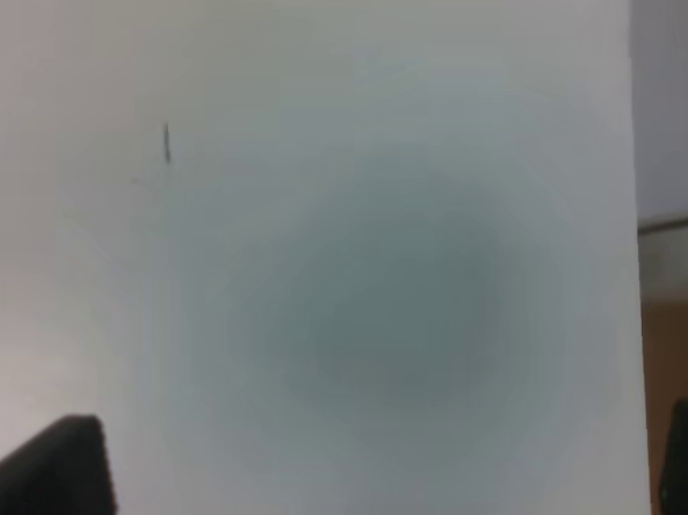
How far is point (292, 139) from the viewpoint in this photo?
0.392 metres

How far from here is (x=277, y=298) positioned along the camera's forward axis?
0.379 meters

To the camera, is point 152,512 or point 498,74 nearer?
point 152,512

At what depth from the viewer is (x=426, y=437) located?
0.384 meters

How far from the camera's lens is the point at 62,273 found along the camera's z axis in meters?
0.360

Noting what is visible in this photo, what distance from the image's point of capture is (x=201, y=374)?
1.198ft

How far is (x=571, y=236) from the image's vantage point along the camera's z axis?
41.8 cm

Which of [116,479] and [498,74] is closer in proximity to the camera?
[116,479]

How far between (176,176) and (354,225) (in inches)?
3.93

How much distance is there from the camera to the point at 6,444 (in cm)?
34.3

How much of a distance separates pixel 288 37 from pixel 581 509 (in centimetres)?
31.4

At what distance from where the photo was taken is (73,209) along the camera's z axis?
365mm

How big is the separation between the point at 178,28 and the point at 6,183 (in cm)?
12.2

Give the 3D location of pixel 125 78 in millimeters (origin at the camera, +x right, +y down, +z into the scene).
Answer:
(-117, -96, 379)

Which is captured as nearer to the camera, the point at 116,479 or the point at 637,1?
the point at 116,479

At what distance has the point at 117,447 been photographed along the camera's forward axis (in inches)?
13.86

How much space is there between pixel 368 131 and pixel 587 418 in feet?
0.682

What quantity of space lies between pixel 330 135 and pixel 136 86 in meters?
0.107

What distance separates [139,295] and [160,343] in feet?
0.090

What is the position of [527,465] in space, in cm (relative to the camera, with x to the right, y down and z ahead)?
(10.3, 11.7, 39.2)

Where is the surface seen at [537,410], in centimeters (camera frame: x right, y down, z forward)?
(11.1, 8.7, 39.9)
